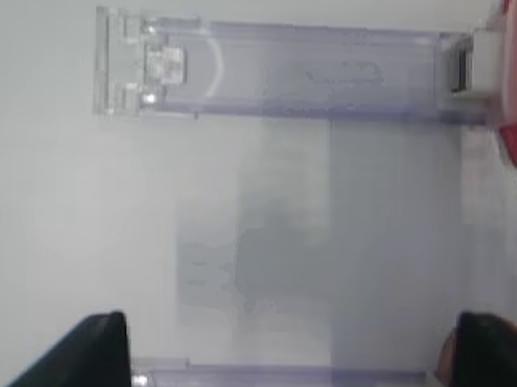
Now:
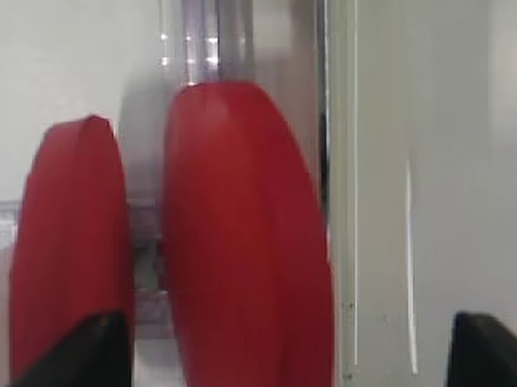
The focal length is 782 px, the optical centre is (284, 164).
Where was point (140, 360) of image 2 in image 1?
[500, 153]
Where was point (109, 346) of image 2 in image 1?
on the gripper
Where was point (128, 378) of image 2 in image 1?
on the gripper
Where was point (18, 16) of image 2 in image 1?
out of view
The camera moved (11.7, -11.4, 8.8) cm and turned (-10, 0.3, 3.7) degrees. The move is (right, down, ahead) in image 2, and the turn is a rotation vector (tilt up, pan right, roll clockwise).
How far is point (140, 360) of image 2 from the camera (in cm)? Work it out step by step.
Same point in image 1: (500, 153)
Lens distortion: small
Corrected for the turn = (500, 153) rotated by (10, -0.3, -3.7) degrees = (494, 1)
Disparity in y = 1 − 360 = -359 px
Pixels from centre = 1 − 164 = -163 px
Depth = (focal length × move down − pixels from centre × move ahead) ÷ disparity = (782 × (-11.4) − (-163) × 8.8) ÷ (-359) = (-8914.8 − (-1434.4)) ÷ (-359) = -7480.4 ÷ (-359) = 20.8 cm
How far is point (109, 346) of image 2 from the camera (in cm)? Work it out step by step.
Same point in image 1: it moves with the camera, so can't triangulate
Depth ≈ 10.4 cm
